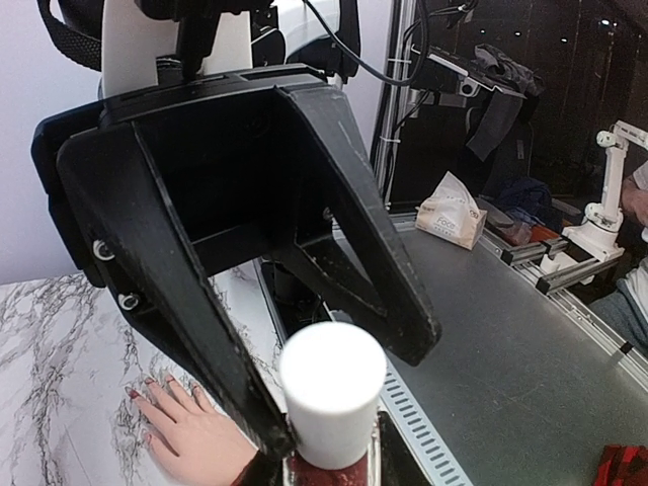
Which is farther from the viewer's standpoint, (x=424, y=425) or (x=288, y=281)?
(x=288, y=281)

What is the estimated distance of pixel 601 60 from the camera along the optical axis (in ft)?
7.365

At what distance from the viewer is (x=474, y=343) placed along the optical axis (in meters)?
0.466

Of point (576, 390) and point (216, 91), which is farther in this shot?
point (576, 390)

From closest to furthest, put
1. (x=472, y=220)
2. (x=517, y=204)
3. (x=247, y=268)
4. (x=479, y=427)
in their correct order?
(x=479, y=427)
(x=247, y=268)
(x=472, y=220)
(x=517, y=204)

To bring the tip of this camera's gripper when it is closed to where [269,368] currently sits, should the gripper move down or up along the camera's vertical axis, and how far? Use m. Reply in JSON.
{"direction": "down", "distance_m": 0.095}

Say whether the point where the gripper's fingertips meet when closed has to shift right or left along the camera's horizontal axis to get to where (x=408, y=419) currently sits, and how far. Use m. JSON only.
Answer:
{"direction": "right", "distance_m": 0.089}

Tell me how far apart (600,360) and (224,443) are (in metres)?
0.570

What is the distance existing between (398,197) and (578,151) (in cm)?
292.5

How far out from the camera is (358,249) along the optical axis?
0.086m

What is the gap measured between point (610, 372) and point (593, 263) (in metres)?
0.355

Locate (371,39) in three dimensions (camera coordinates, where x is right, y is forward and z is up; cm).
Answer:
(7.7, 56.2, 39.6)

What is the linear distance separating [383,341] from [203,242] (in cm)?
6.9

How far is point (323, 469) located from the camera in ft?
0.200

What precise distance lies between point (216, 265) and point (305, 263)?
34 millimetres

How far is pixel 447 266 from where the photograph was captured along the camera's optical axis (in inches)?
25.13

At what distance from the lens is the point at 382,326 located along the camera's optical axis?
0.090 meters

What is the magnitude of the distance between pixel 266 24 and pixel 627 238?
1.104 meters

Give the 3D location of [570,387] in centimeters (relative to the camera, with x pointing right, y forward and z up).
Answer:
(35.1, 38.7, -20.1)

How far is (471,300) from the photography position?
0.554 metres

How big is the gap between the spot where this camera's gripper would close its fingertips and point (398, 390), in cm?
33.4

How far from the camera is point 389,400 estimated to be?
37.9 cm

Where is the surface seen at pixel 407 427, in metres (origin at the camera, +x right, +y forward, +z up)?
(0.087, 0.345, -0.201)

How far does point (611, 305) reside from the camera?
55.6 centimetres

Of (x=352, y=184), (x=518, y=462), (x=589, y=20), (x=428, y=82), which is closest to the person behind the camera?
(x=352, y=184)

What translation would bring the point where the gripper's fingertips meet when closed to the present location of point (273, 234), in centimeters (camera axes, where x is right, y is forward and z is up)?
(-2.2, 3.5, 5.9)

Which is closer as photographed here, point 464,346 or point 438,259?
point 464,346
